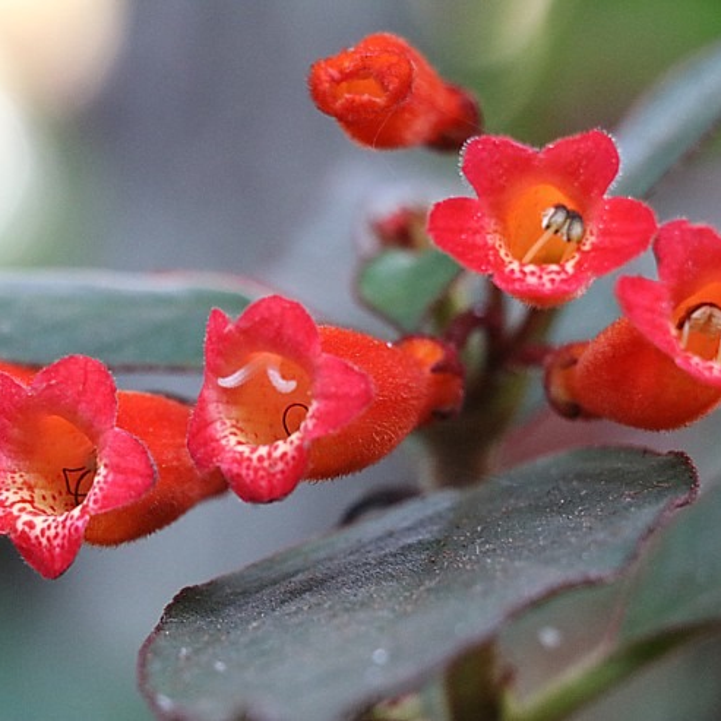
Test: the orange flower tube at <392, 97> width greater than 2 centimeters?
no
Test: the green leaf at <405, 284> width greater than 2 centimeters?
no
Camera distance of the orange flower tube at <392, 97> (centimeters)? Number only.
15.2
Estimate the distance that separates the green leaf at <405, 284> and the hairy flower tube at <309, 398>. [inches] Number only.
1.4
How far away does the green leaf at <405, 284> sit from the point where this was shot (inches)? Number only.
6.9
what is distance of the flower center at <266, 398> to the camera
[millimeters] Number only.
140
